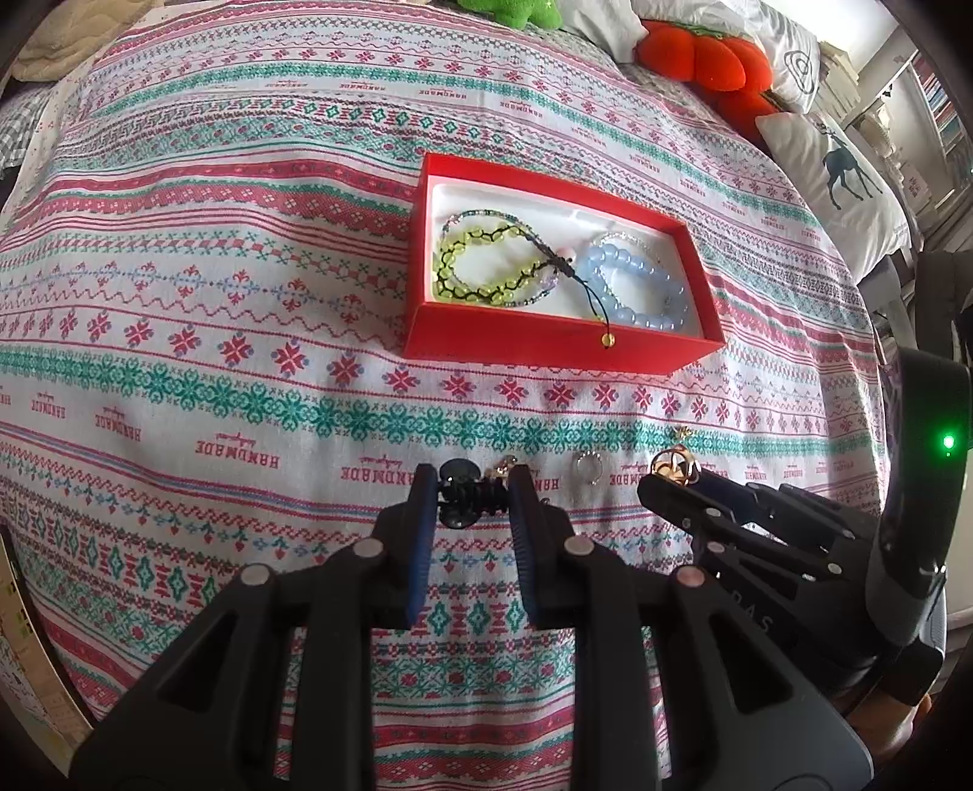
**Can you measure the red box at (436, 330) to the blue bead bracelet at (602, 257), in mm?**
106 mm

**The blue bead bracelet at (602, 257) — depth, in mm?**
193 mm

